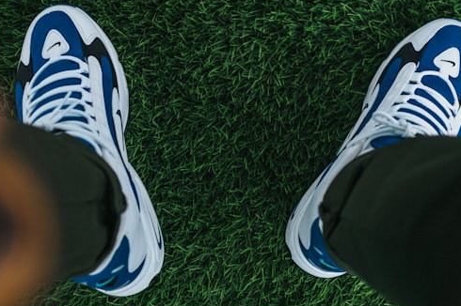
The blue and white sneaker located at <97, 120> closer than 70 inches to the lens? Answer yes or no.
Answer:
yes
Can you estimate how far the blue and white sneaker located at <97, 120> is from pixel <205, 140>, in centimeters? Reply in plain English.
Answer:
The 3D distance between pixel <205, 140> and the blue and white sneaker located at <97, 120> comes to 10.8 centimeters.
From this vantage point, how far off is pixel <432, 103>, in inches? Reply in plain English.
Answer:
In this image, the depth of pixel <432, 103> is roughly 29.0 inches.
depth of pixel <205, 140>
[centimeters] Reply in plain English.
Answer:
Pixel <205, 140> is at a depth of 74.1 centimeters.
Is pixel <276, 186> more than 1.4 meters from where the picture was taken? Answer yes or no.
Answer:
no
